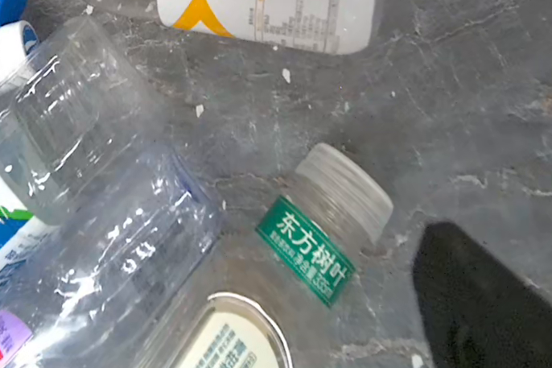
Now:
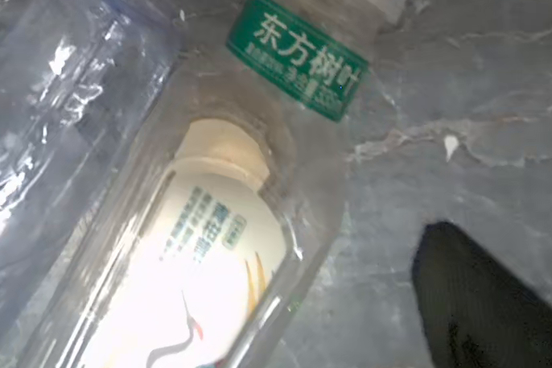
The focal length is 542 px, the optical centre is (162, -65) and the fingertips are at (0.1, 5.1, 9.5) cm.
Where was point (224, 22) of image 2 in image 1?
[255, 217]
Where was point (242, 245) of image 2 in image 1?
out of view
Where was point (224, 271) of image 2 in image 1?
out of view
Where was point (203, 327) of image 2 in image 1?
out of view
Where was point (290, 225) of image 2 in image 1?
out of view
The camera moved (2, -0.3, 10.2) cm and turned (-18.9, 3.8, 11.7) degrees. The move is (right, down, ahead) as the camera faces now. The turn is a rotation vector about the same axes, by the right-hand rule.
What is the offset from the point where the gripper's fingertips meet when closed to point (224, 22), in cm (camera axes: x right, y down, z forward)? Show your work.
Same point in image 1: (255, 217)
Lens distortion: small, but non-square pixels can throw off triangulation
Depth ≈ 20.1 cm
Right of the camera ≈ 2.3 cm
Down from the camera ≈ 3.0 cm
From the fingertips = (right, down, depth) - fingertips = (2.3, 3.0, 20.1) - (0.1, 5.1, 9.5) = (2.2, -2.1, 10.6) cm
Between the fingers? no
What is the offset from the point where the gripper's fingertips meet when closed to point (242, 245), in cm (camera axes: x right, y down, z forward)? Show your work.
Same point in image 1: out of view, so can't triangulate
Depth ≈ 13.9 cm
Right of the camera ≈ 2.1 cm
Down from the camera ≈ 7.4 cm
From the fingertips = (right, down, depth) - fingertips = (2.1, 7.4, 13.9) - (0.1, 5.1, 9.5) = (2.0, 2.3, 4.4) cm
Between the fingers? no
